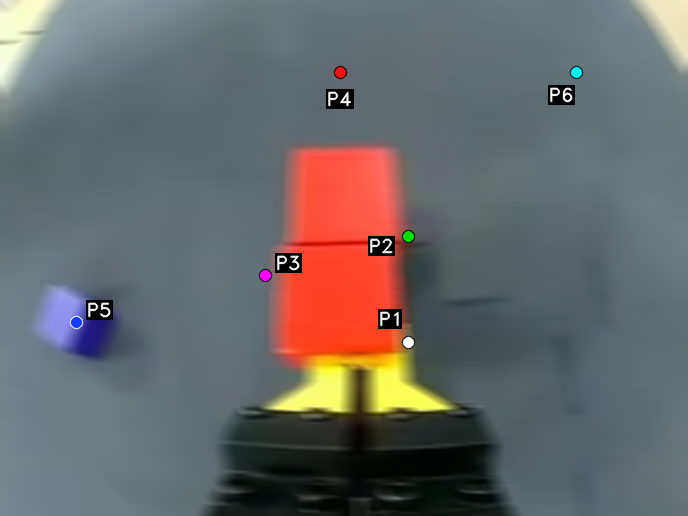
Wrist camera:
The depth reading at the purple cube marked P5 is 19.9 cm.
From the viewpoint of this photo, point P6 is 28.6 cm away.
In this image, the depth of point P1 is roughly 22.0 cm.
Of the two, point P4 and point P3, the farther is point P4.
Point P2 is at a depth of 24.2 cm.
